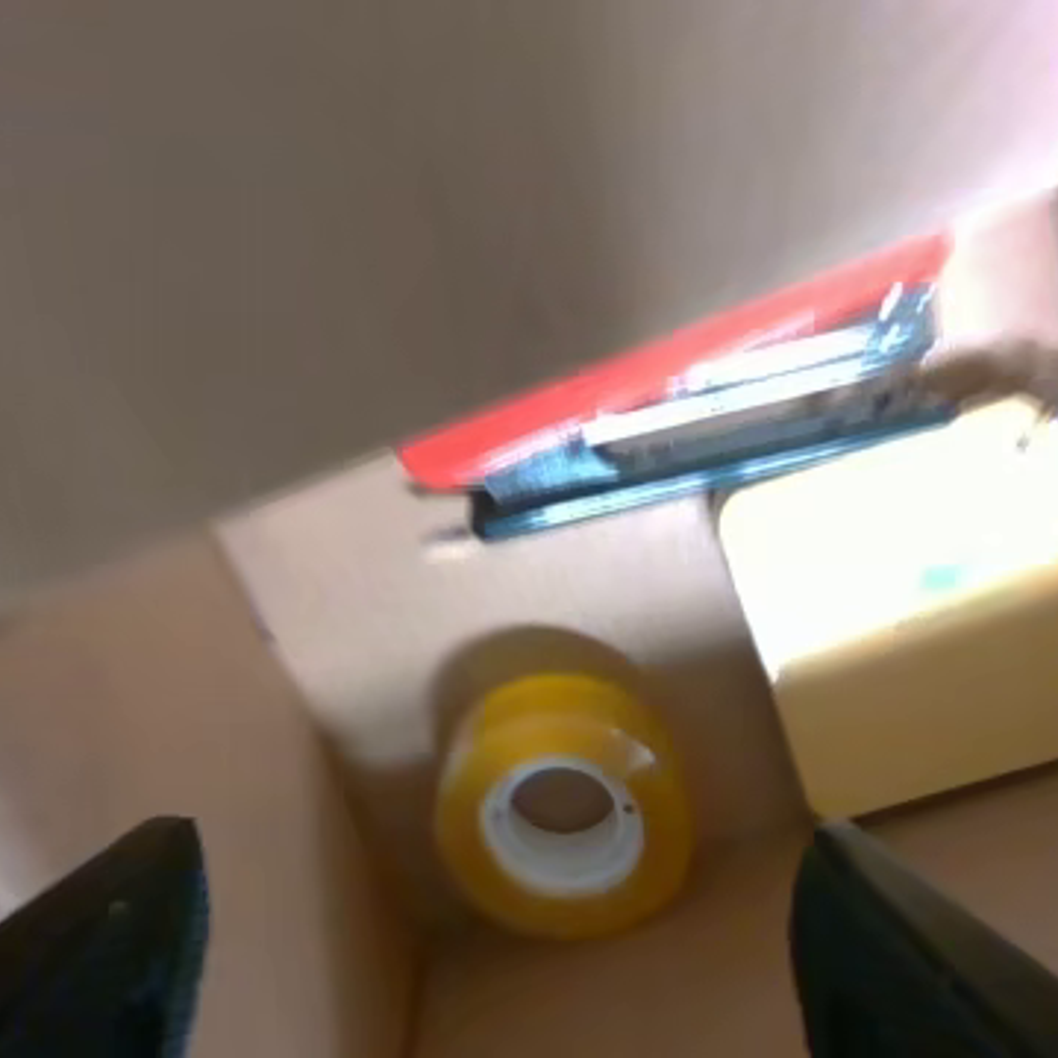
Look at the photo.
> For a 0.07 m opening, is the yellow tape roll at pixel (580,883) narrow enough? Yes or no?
yes
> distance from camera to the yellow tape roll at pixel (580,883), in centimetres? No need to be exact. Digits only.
22
